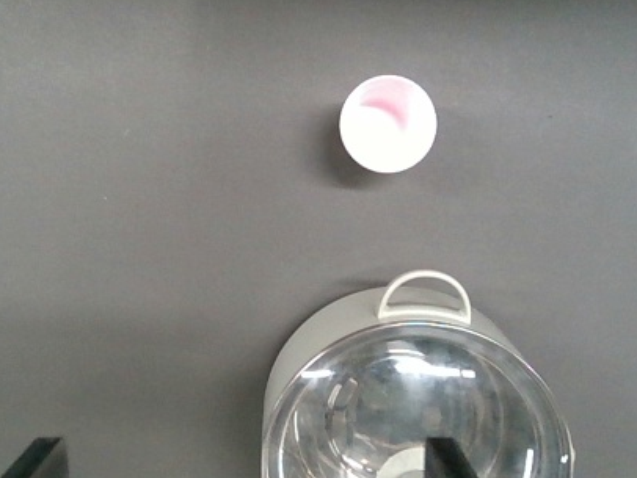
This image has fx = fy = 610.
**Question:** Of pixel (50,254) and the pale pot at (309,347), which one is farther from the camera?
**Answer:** pixel (50,254)

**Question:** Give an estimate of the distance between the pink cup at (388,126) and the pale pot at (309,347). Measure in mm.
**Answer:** 209

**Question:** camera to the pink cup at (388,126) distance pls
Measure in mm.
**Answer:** 551

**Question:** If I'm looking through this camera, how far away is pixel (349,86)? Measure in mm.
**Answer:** 565

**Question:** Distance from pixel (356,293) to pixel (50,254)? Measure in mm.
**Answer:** 297

